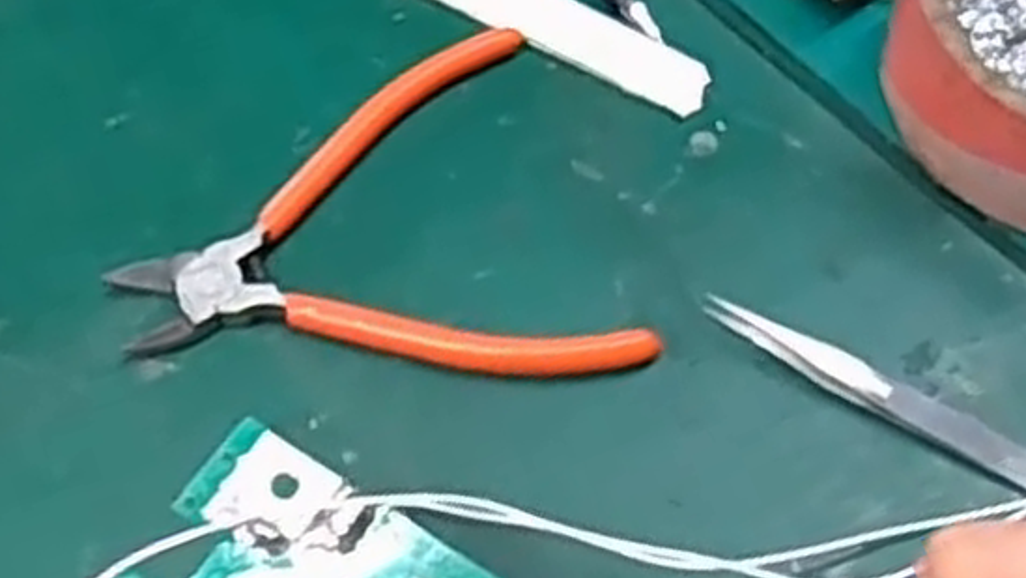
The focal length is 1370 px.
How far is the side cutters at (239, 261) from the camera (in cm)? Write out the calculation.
Edges: (127, 346), (664, 346)
True size ≈ 15.8 cm
Apparent size = 664 - 127 = 537 px
Depth = focal length * true size / apparent size = 1370 * 15.8 / 537 = 40.3 cm
